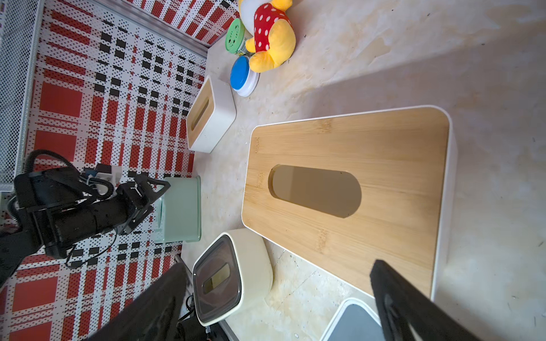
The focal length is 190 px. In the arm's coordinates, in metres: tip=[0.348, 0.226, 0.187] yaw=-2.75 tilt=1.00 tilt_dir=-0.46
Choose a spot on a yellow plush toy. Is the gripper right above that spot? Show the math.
Yellow plush toy: at (264, 18)
Where the gripper would land: (351, 253)
Error right in the picture ~ -0.137 m
Error up in the picture ~ 0.341 m
Picture right, in the arm's axes = (cos(yaw), sin(yaw)) = (cos(-2.75), sin(-2.75)) = (-0.924, -0.382)
Picture up, in the arm's axes = (-sin(yaw), cos(yaw)) = (0.382, -0.924)
Move = error right * picture right + error up * picture up = -0.137 * (-0.924, -0.382) + 0.341 * (0.382, -0.924) = (0.257, -0.263) m
Goal = tip + move = (0.348, 0.226) + (0.257, -0.263) = (0.605, -0.037) m
Distance to move = sqrt(0.257**2 + (-0.263)**2) = 0.368 m
Lined up (within 0.02 m)? 0.368 >= 0.02, so no
